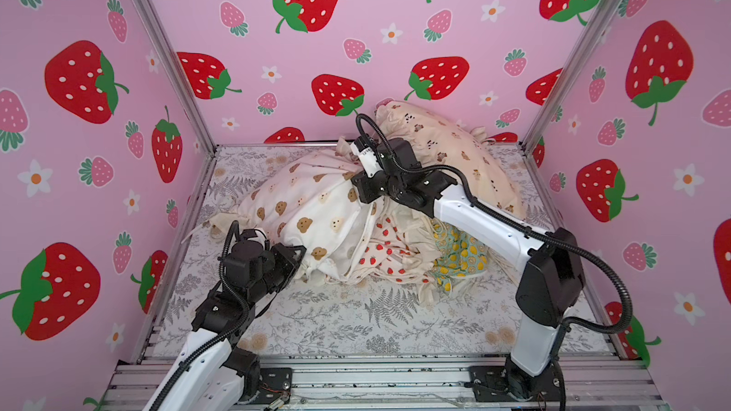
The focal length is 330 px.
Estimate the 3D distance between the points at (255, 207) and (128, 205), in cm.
30.7
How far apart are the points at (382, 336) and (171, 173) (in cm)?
77.9
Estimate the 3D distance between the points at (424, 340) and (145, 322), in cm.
73.4
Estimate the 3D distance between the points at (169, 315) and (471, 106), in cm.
109.9
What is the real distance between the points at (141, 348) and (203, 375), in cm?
50.1
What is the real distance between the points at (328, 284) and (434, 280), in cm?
28.3
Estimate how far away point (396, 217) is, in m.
0.933
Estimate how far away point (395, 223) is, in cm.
93.0
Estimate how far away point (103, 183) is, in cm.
74.3
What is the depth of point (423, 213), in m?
0.633
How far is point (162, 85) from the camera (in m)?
1.017
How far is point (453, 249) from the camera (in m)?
0.926
